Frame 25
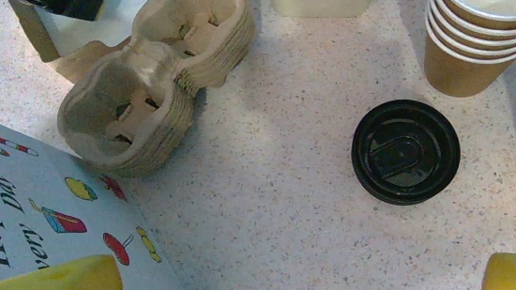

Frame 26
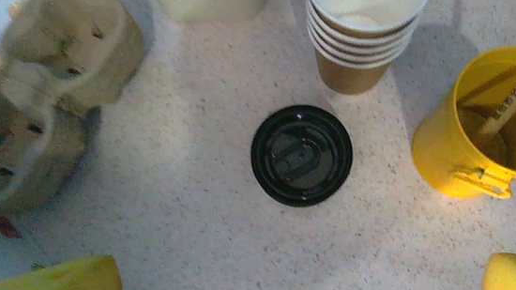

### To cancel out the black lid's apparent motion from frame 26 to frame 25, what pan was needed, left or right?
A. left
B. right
B.

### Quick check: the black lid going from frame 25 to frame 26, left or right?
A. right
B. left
B.

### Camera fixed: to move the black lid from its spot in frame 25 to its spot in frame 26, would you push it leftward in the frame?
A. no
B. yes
B.

